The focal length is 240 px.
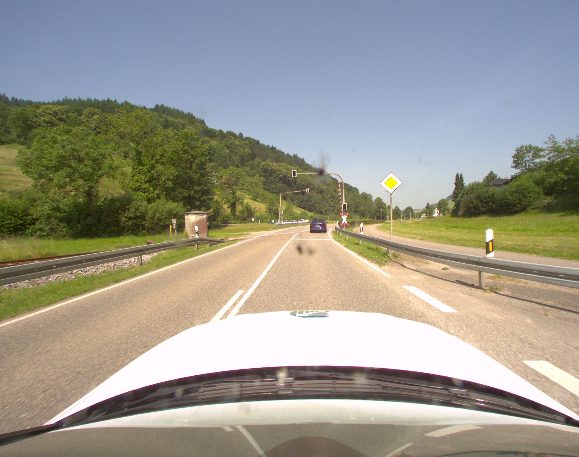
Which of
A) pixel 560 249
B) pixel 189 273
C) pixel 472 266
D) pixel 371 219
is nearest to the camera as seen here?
pixel 472 266

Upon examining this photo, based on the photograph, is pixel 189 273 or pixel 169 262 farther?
pixel 169 262

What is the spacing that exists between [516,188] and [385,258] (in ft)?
251

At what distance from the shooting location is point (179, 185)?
43.6 m

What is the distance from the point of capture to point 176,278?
21.7ft

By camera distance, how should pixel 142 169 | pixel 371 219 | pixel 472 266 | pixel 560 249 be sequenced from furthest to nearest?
pixel 371 219, pixel 142 169, pixel 560 249, pixel 472 266

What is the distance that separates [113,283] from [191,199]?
4369 centimetres

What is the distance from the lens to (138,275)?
23.1ft

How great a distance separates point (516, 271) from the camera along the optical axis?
13.6ft

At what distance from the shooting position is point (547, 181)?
54.5 metres

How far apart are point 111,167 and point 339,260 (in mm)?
30374

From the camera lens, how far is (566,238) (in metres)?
8.90

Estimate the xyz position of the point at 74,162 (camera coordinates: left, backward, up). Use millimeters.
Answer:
(21068, -25151, 6428)

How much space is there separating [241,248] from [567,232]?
15.6 metres

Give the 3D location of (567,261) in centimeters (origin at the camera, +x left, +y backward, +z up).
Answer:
(-857, -682, -100)

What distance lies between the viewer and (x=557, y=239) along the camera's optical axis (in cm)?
904

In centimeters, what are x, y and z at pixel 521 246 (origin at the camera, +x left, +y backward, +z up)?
(-943, -912, -72)

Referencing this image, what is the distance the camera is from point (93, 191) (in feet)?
98.0

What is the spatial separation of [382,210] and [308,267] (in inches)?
2238

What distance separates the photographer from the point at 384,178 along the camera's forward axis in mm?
8682

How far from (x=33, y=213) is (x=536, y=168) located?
111 m

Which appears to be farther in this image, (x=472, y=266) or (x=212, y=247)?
(x=212, y=247)

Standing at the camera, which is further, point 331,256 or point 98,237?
point 98,237
